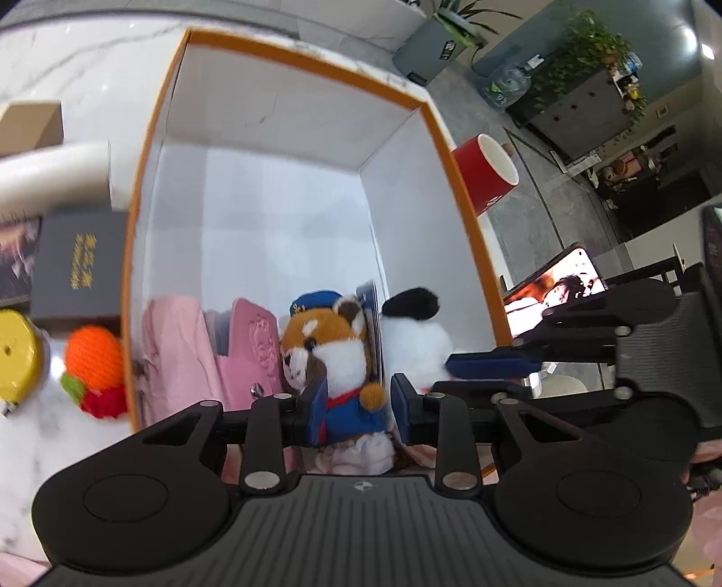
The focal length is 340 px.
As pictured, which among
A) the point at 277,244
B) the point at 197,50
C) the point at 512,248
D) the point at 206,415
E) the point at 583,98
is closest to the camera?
the point at 206,415

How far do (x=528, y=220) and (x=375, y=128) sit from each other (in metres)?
1.448

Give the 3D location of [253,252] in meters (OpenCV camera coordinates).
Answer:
(-0.076, -0.035, 0.226)

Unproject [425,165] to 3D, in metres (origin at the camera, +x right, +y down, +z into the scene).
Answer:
(0.050, -0.109, 0.251)

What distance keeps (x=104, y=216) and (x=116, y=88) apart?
0.168 meters

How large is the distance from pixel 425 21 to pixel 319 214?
61.19 inches

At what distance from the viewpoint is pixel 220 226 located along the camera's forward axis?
0.216 meters

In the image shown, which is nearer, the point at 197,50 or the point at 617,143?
the point at 197,50

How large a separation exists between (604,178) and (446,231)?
3.591 meters

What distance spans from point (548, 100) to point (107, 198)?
7.760 feet

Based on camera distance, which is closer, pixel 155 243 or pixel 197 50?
pixel 197 50

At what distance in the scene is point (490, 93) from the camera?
5.588 feet

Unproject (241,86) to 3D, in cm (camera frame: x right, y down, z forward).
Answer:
(-8.2, -14.7, 18.4)

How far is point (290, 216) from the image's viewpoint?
0.252 metres

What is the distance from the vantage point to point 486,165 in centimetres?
33.9

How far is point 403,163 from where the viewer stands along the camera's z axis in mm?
266

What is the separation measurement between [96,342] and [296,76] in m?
0.199

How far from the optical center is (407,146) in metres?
0.261

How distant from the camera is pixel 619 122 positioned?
1802 millimetres

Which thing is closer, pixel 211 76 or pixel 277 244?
pixel 211 76

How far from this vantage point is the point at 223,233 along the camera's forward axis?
216 millimetres

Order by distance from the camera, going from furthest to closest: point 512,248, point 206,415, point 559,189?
point 559,189 > point 512,248 > point 206,415

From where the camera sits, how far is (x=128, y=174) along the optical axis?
0.617 ft
